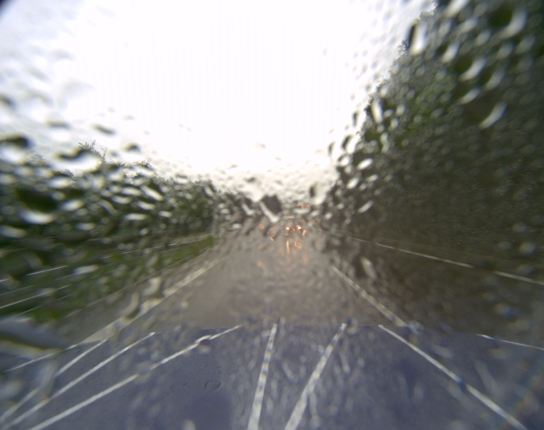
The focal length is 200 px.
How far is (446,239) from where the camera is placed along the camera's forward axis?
867 centimetres

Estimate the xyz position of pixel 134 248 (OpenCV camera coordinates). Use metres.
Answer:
(-9.94, 2.45, 14.92)

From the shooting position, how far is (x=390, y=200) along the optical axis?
47.4 ft

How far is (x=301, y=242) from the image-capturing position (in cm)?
1499

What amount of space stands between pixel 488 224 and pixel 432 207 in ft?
9.92

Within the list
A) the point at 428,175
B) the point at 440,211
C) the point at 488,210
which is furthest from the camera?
the point at 428,175

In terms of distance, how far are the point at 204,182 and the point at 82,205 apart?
45.3 metres

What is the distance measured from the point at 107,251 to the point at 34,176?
8.24 m

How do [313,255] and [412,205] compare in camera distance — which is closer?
[313,255]

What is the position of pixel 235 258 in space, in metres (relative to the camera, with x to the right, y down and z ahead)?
(-1.68, 1.99, 9.33)

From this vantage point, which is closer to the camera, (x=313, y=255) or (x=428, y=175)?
(x=313, y=255)

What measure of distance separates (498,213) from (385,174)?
1045 cm

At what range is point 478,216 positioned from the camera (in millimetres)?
7509

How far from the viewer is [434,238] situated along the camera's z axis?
9.39 metres

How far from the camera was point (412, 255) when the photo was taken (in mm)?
8689

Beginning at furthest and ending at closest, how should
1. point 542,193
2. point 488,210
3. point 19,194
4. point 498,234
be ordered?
point 19,194
point 488,210
point 498,234
point 542,193

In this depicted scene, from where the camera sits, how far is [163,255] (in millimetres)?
7673

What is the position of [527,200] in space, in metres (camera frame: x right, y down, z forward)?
(7.80, -0.44, 6.12)

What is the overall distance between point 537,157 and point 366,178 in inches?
580

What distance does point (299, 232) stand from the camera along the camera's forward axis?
71.3ft

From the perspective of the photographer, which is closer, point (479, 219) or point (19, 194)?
point (479, 219)

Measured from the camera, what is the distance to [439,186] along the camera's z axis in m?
10.0

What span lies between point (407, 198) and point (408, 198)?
0.17 meters
